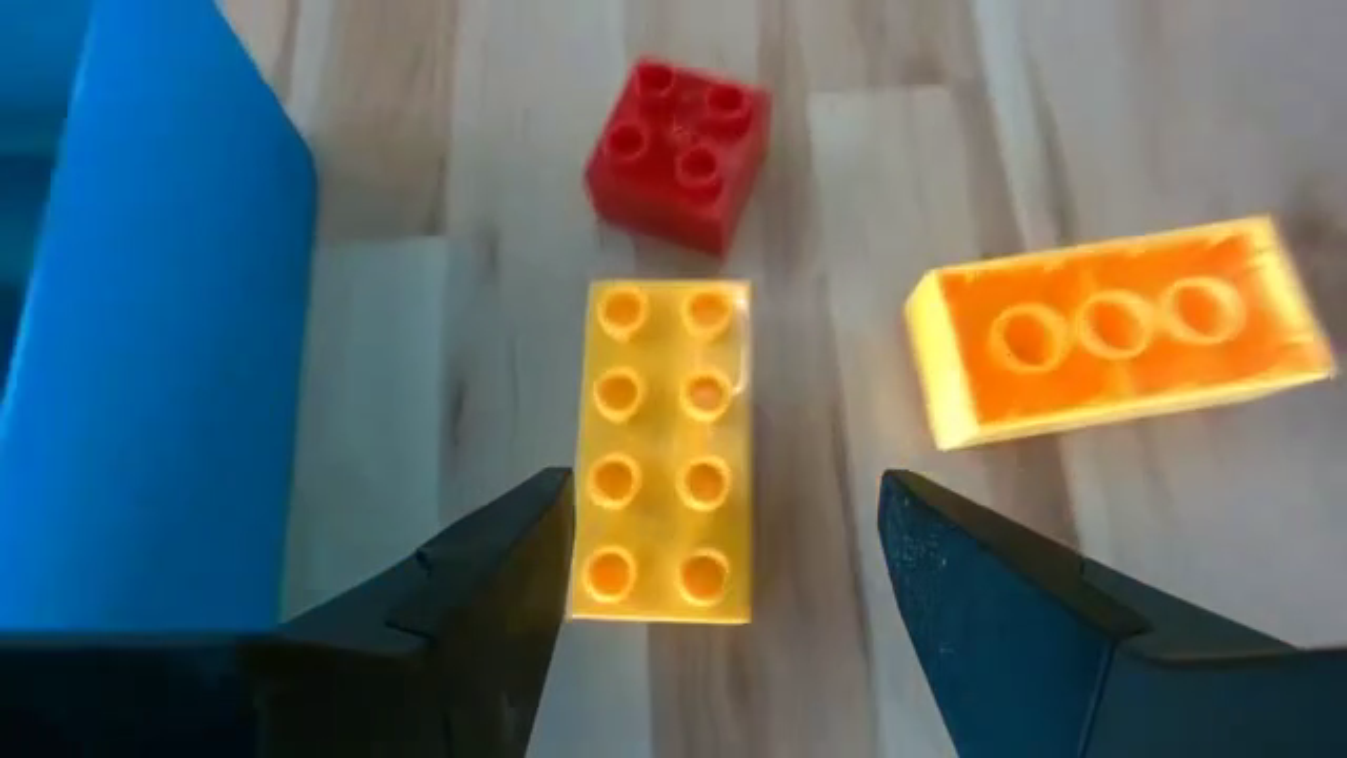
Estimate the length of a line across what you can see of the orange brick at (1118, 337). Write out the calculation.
Actual size ≈ 3.3 cm
Endpoints: (1103, 242), (1132, 418)
Size in the image = √((1132 - 1103)² + (418 - 242)²) = 178 px
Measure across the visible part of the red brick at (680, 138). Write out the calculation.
Actual size ≈ 3.6 cm
Endpoints: (651, 235), (702, 70)
Size in the image = √((702 - 651)² + (235 - 70)²) = 173 px
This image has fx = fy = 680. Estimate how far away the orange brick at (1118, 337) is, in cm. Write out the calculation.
Depth = focal length × actual size / size in the image = 680 × 3.3 / 178 = 12.6 cm
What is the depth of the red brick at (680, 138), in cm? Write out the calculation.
Depth = focal length × actual size / size in the image = 680 × 3.6 / 173 = 14.2 cm
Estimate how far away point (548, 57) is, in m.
0.17
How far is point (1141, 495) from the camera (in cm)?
13.5
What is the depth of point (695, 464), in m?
0.12
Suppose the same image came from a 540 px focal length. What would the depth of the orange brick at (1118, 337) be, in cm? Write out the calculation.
Depth = focal length × actual size / size in the image = 540 × 3.3 / 178 = 10.0 cm
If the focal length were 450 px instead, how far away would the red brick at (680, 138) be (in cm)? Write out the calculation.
Depth = focal length × actual size / size in the image = 450 × 3.6 / 173 = 9.4 cm
